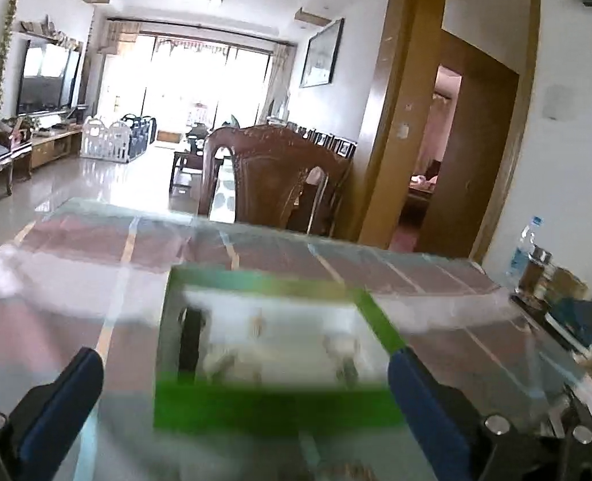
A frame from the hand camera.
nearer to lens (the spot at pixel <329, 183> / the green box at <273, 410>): The green box at <273, 410>
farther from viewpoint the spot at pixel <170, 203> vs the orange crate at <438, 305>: Not visible
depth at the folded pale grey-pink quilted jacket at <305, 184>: Folded pale grey-pink quilted jacket not found
